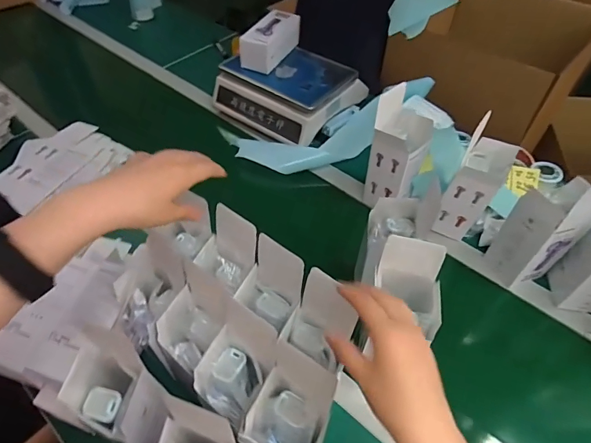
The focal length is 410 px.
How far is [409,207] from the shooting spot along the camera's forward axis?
610 mm

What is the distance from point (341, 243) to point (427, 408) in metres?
0.669

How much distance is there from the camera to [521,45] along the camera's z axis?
1051mm

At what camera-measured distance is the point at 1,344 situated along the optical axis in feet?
1.564

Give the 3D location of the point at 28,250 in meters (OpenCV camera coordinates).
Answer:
(-0.190, 0.021, 0.281)

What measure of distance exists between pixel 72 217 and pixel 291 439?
32.2cm

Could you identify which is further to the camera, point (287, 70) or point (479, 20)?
point (479, 20)

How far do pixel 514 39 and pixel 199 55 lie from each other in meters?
0.873

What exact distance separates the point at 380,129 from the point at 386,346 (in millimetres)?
469

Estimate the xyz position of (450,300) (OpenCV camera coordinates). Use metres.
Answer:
(0.323, 0.164, 0.868)

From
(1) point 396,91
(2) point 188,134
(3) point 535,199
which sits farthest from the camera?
(2) point 188,134

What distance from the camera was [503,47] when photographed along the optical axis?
108.3cm

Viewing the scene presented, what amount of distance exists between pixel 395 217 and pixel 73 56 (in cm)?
140.3

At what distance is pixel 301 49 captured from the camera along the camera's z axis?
1.010 meters

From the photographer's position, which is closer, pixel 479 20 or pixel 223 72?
pixel 223 72

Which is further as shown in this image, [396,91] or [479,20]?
[479,20]

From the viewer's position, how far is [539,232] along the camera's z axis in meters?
0.641

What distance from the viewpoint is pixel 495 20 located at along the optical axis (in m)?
1.091

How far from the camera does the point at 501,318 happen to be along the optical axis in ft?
2.663

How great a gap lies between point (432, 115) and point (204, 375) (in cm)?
72.1

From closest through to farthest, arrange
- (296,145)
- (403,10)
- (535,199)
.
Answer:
(403,10) → (535,199) → (296,145)

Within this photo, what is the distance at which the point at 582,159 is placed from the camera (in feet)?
5.252

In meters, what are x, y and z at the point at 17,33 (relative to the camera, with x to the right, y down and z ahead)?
(-0.943, -0.638, 1.337)
